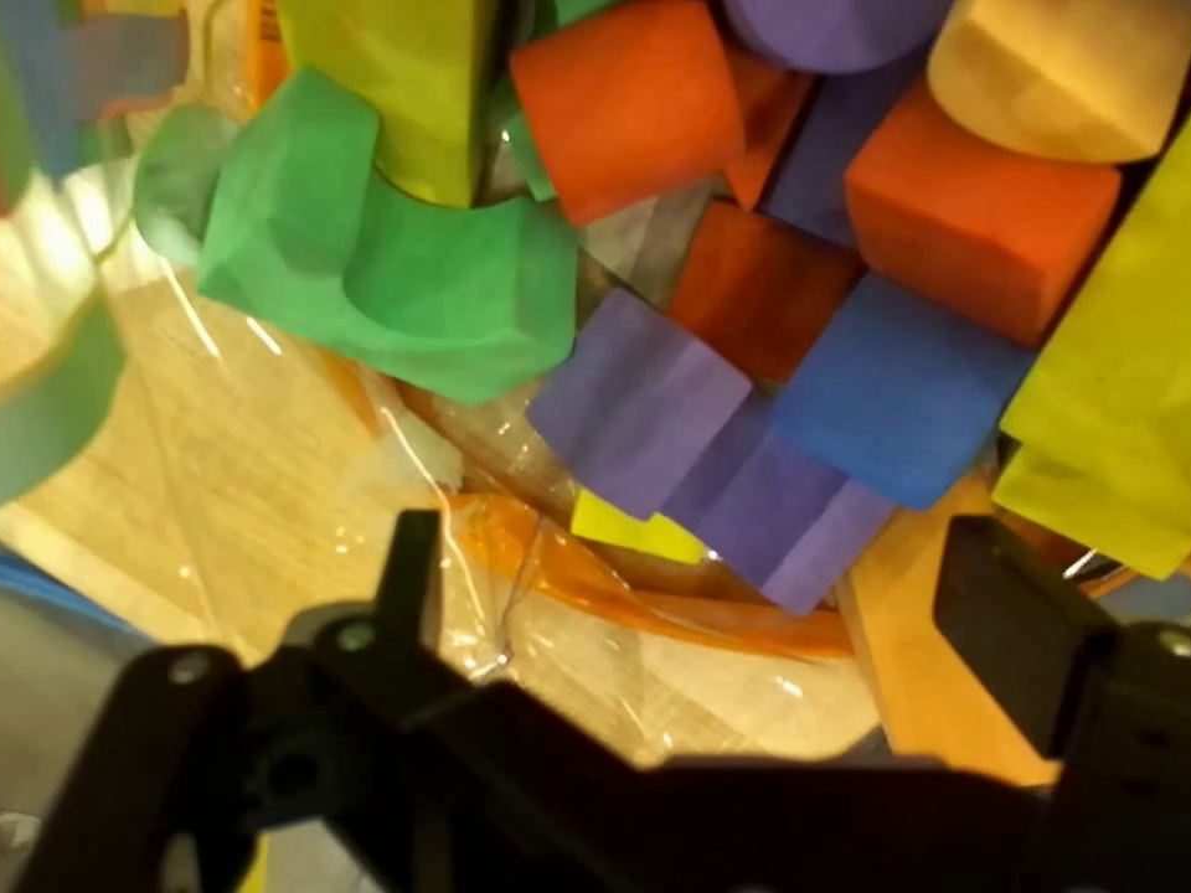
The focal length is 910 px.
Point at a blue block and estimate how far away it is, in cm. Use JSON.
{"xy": [902, 390], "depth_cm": 17.8}
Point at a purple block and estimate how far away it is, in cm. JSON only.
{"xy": [640, 403], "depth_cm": 18.1}
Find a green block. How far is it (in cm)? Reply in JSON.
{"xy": [387, 285], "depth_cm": 19.7}
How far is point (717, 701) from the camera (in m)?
0.279
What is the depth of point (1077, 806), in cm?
7.9
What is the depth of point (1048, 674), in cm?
12.8
